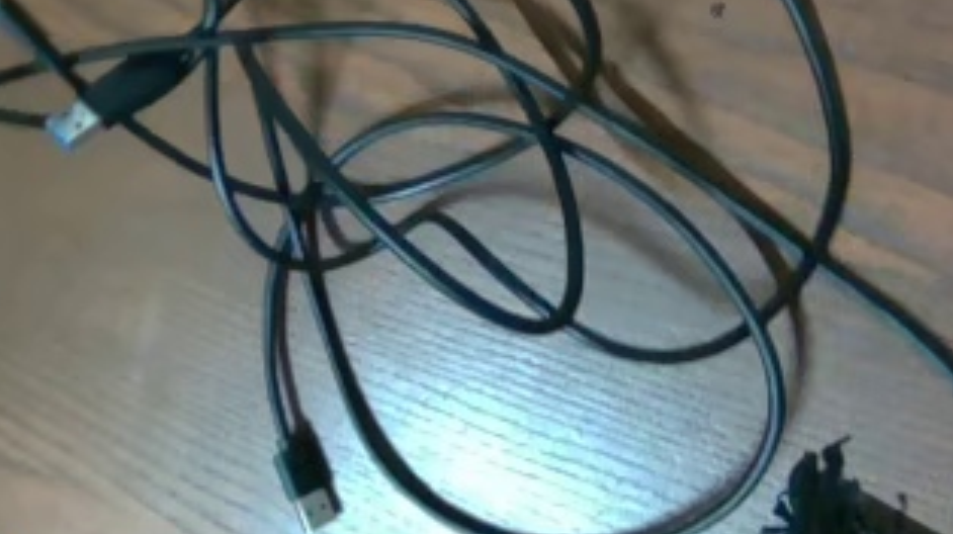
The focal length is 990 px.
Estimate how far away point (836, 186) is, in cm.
28.0
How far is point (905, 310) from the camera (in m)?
0.28
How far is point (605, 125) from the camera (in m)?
0.30
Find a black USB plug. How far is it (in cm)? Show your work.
Location: (298, 456)
Endpoints: (292, 434), (323, 526)
Size in the image = √((323 - 292)² + (526 - 434)²) = 97 px
True size ≈ 3.5 cm
Depth = focal length × true size / size in the image = 990 × 3.5 / 97 = 35.7 cm
